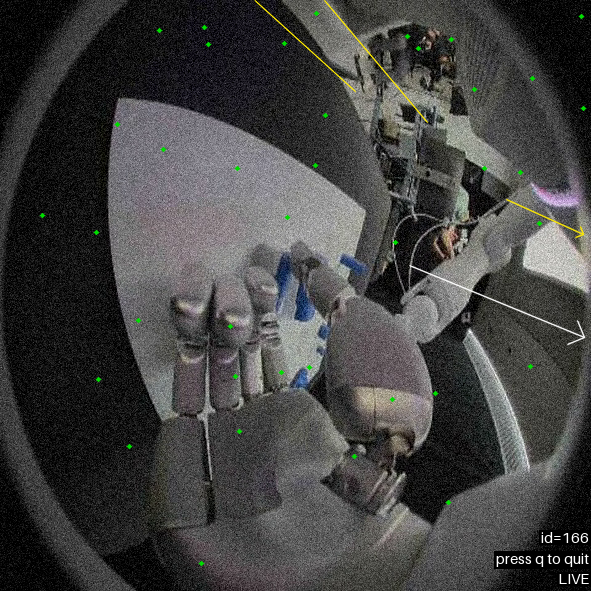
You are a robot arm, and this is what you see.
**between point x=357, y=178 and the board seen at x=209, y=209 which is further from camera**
point x=357, y=178

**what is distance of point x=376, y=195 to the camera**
36.2 cm

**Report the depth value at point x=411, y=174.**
87.4 cm

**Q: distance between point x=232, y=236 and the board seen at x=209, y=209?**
2.4 cm

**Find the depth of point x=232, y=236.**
11.2 cm

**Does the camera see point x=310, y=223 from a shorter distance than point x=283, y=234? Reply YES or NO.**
NO

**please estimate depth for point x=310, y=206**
16.8 cm

